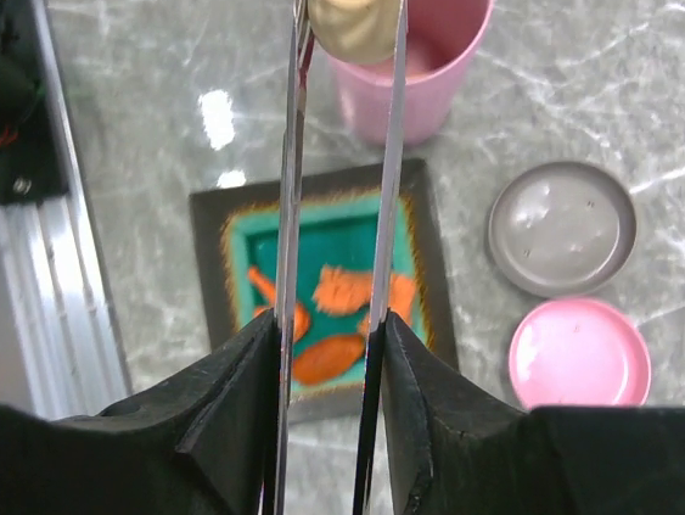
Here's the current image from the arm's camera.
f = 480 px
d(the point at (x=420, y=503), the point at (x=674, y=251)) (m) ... 0.445
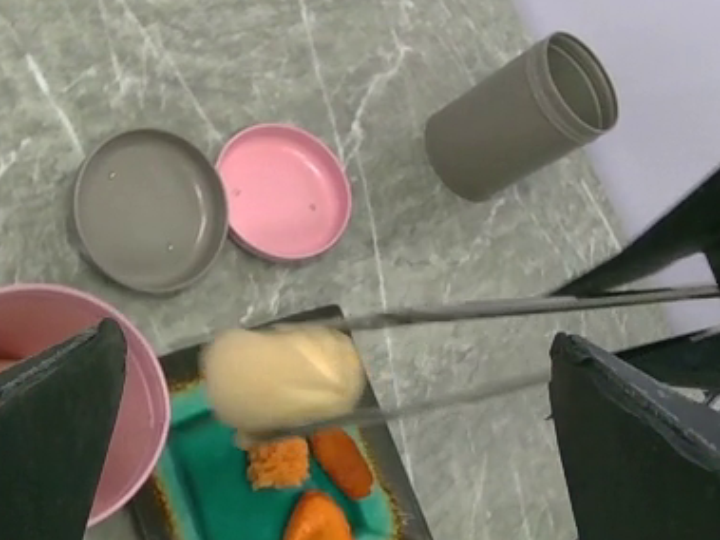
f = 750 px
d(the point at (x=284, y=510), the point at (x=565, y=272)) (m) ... 0.450
